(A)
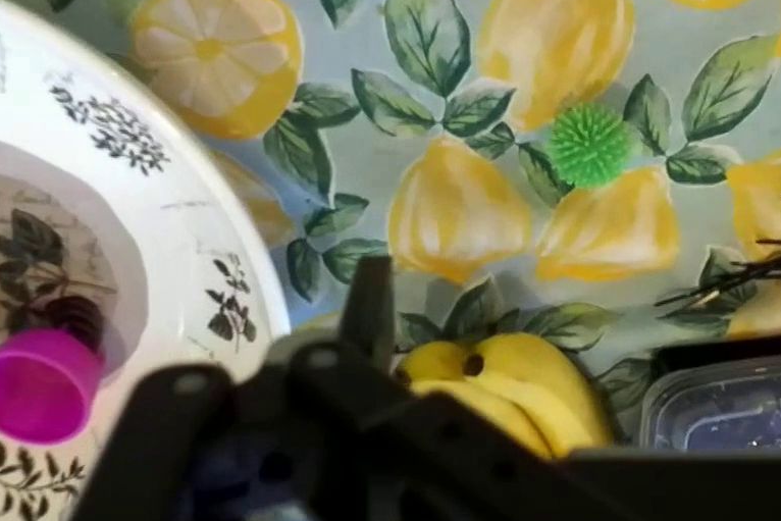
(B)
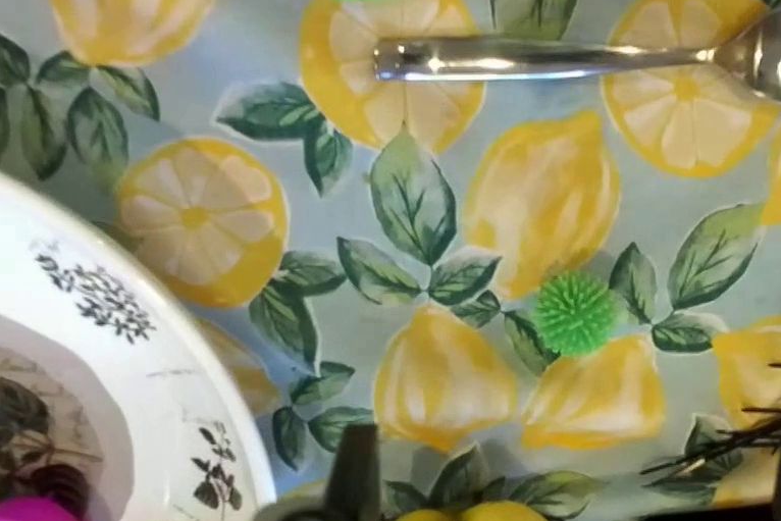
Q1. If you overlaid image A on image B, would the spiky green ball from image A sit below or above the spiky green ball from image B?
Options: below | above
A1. above

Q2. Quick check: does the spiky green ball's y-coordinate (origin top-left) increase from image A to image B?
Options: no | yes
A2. yes

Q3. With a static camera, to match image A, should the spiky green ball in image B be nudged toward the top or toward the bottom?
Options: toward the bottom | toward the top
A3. toward the top

